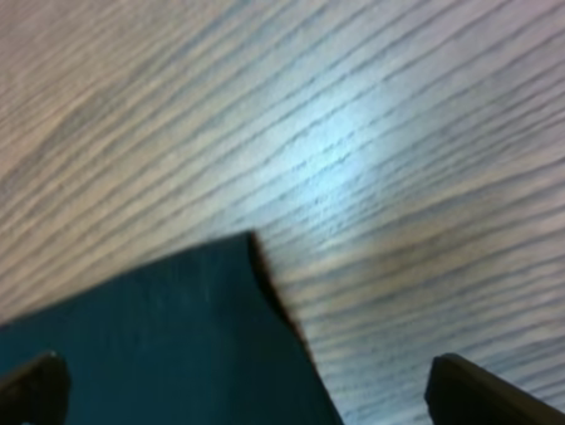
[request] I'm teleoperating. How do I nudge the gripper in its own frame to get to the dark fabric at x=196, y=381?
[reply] Left 2.6 cm, down 8.6 cm, forward 8.2 cm
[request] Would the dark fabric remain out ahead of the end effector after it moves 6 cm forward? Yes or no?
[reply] Yes
